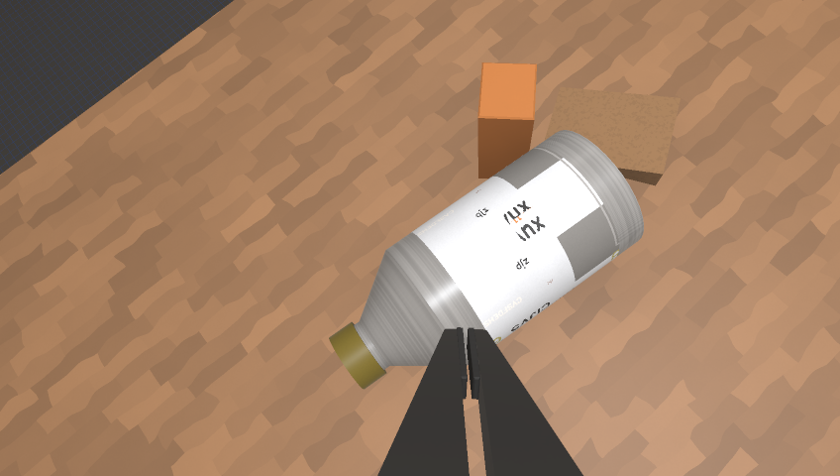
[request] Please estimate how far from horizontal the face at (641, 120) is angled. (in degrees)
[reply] Approximately 13°.
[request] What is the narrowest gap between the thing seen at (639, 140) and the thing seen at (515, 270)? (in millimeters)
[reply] Approximately 14 millimeters.
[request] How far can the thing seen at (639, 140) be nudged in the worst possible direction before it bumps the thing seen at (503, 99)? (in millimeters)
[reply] Approximately 8 millimeters.
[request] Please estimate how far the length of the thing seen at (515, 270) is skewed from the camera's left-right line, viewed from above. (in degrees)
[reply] Approximately 35°.
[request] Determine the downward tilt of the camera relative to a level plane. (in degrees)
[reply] Approximately 70°.
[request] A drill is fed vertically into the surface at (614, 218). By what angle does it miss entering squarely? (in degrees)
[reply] Approximately 43°.
